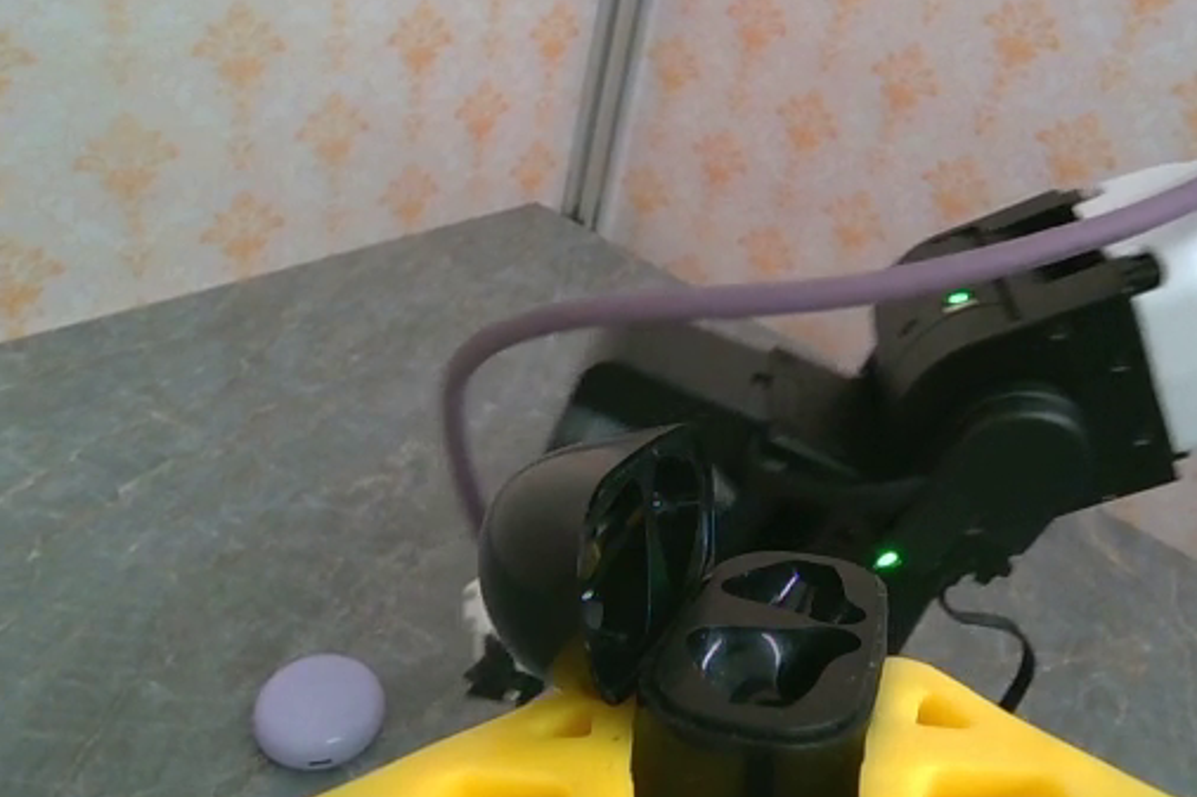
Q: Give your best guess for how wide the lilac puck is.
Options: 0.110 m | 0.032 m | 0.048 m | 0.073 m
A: 0.048 m
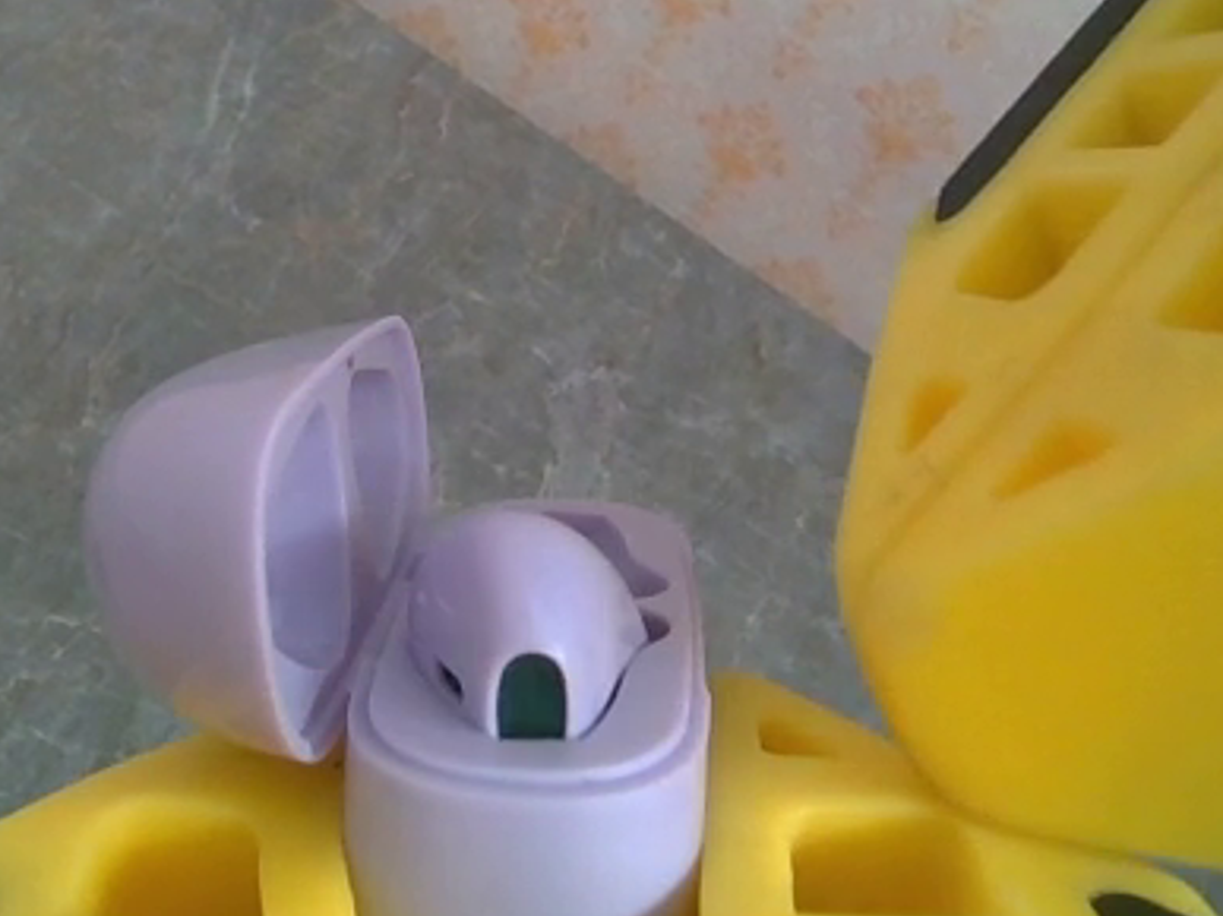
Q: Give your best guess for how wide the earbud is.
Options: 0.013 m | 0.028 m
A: 0.013 m
